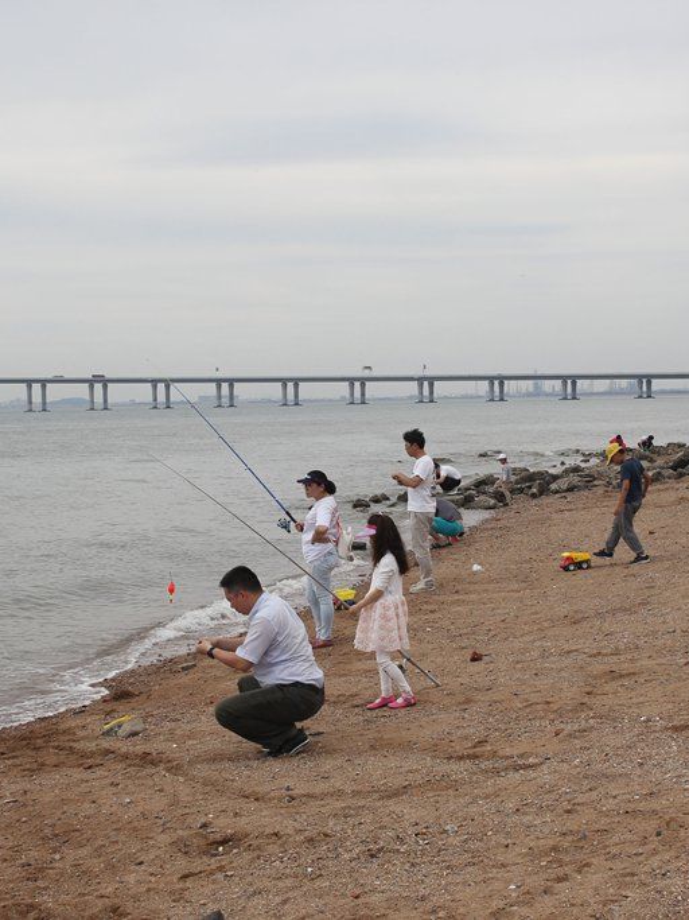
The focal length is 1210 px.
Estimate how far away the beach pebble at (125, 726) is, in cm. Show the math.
Endpoints: (102, 733), (143, 721)
True size ≈ 34.4 cm
Size in pixels = √((143 − 102)² + (733 − 721)²) = 43 px
Depth = focal length × true size / size in pixels = 1210 × 34.4 / 43 = 968.0 cm
